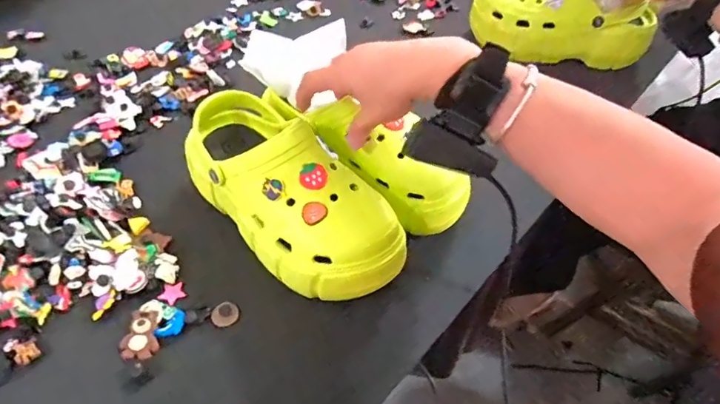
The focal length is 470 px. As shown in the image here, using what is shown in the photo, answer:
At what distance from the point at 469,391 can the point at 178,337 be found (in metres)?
0.907

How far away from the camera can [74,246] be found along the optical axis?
462 mm

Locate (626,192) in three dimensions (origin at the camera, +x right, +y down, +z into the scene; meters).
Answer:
(0.182, -0.007, 0.324)

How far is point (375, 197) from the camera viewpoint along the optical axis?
0.433 m

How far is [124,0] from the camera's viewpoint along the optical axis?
79.3 cm

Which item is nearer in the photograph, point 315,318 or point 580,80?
point 315,318

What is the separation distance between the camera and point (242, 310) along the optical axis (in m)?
0.451

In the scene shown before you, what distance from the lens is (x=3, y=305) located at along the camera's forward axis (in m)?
0.430

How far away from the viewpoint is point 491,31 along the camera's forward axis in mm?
716

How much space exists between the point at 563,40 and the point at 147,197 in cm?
61.2

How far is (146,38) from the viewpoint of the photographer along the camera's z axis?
73.7 centimetres

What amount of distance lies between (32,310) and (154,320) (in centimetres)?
10.8

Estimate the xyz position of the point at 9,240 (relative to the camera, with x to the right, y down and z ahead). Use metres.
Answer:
(-0.337, 0.037, 0.455)

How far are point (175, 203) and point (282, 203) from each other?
173 millimetres

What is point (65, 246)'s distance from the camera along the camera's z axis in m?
0.460

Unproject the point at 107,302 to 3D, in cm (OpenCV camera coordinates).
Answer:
(-23.4, 9.3, 43.9)

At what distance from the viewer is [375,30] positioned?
0.768m

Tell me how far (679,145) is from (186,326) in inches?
16.56

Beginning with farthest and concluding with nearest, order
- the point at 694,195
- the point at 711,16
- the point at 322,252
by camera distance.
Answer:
the point at 711,16, the point at 322,252, the point at 694,195

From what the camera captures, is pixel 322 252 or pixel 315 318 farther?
pixel 315 318

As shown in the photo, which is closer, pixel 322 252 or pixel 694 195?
pixel 694 195

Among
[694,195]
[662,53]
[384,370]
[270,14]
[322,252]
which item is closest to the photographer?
[694,195]

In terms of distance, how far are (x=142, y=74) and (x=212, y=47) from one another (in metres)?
0.110
